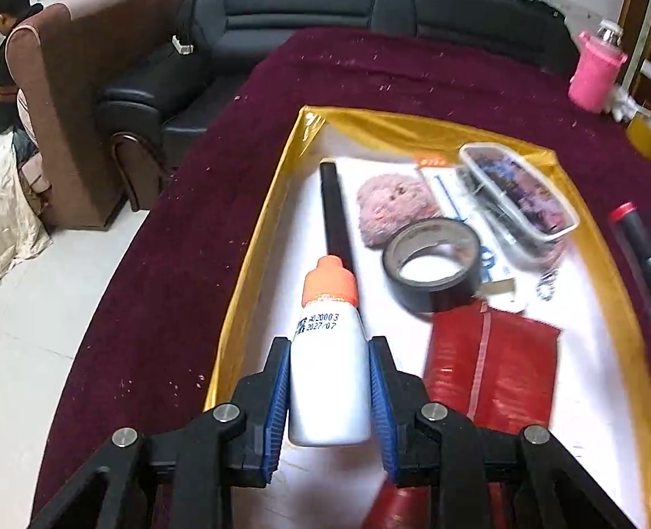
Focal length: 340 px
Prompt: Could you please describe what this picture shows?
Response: A black gripper is positioned around a small white bottle in a yellow-edged tray of assorted items, on a table with a dark purple cloth and sofas behind it.

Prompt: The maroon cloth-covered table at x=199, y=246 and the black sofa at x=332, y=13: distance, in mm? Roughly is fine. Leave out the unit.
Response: 1376

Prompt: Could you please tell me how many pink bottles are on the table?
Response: One pink bottle.

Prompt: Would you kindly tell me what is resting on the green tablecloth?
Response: The tablecloth is dark purple, not green; a tray of items is on it.

